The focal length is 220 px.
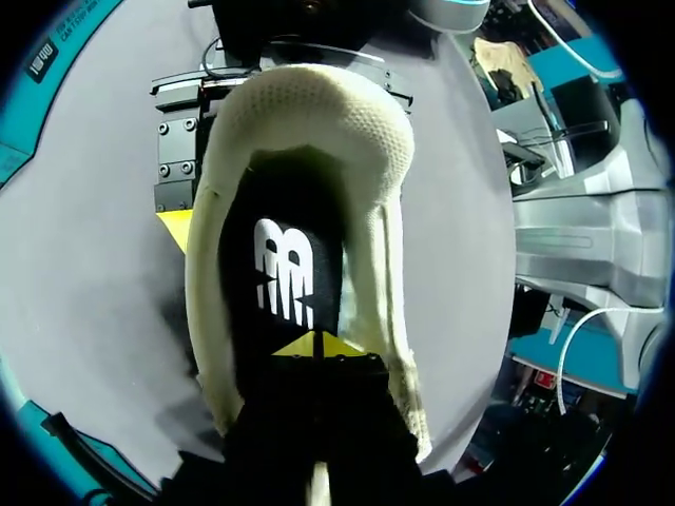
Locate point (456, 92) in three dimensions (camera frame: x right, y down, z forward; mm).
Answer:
(168, -212, 203)

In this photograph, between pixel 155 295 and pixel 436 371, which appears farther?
pixel 436 371

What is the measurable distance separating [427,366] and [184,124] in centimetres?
27.8

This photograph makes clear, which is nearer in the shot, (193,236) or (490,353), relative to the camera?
(193,236)

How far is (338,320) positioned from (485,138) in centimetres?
30.3

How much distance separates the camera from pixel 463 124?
8.04 inches

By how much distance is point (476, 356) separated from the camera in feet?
0.763

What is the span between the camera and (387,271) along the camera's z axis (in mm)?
79

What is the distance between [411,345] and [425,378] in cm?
5.9

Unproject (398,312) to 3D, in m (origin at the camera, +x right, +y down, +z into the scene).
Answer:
(0.027, 0.024, 0.083)

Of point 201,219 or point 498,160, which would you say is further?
point 498,160

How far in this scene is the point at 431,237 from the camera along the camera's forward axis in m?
0.188

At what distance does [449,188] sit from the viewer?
19.5 cm

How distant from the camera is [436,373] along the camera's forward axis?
20.6 centimetres

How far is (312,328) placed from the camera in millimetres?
114

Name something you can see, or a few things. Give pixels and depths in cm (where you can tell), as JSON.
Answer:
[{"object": "white logo", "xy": [294, 276], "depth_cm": 10.9}, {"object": "sneaker", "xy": [383, 179]}]

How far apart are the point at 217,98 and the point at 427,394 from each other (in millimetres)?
329

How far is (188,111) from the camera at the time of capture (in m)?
0.074
